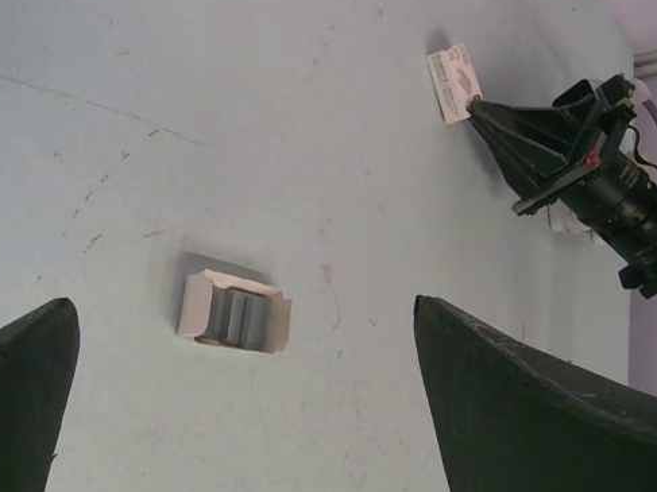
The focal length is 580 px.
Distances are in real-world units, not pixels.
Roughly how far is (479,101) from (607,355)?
42.6 centimetres

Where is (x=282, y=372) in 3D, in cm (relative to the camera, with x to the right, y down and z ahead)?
(-2.6, 7.0, 32.2)

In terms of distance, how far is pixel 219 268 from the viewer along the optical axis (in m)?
0.290

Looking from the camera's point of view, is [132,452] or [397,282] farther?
[397,282]

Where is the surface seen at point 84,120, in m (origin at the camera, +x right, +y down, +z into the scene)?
(-0.104, -0.054, 0.236)

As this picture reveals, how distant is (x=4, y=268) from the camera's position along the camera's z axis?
20.8 cm

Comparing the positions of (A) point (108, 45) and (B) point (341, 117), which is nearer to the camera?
(A) point (108, 45)

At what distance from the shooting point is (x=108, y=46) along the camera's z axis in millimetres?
245

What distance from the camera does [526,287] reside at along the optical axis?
569mm

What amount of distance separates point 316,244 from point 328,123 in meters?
0.076

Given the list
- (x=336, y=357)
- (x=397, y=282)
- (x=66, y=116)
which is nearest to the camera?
(x=66, y=116)

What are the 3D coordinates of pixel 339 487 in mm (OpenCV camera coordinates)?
(5, 146, 354)

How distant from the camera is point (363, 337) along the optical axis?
1.240ft

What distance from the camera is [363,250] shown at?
38.2 centimetres

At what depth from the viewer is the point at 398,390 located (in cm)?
40.6

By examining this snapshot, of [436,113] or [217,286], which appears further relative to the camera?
[436,113]

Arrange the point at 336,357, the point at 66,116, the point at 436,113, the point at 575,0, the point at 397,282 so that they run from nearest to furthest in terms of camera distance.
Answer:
the point at 66,116 < the point at 336,357 < the point at 397,282 < the point at 436,113 < the point at 575,0

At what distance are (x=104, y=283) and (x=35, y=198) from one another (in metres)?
0.046

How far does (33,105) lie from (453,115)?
322mm

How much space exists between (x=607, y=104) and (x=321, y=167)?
29.0cm

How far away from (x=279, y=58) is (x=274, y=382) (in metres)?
0.182

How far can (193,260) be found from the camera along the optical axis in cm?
27.8

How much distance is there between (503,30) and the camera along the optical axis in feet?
1.818
